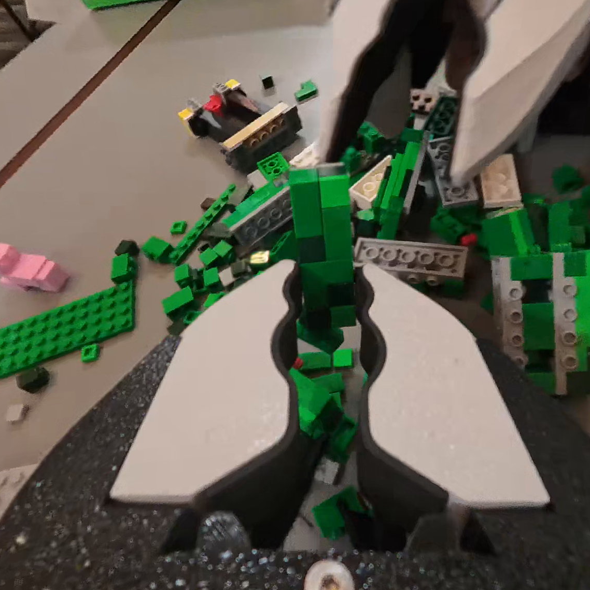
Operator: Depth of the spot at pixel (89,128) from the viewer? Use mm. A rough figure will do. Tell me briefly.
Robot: The spot at pixel (89,128) sits about 359 millimeters away.
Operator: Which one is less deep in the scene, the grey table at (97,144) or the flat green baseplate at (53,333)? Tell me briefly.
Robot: The flat green baseplate is nearer the lens.
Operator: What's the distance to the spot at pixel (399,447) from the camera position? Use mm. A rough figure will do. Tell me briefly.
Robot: Approximately 69 millimeters.
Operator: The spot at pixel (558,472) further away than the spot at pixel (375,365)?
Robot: no
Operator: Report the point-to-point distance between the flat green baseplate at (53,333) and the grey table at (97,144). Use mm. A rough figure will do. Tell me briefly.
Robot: ~179 millimeters
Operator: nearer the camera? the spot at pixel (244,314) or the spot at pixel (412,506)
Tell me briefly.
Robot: The spot at pixel (412,506) is in front.
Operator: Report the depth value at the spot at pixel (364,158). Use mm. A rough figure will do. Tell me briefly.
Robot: Close to 232 millimeters.
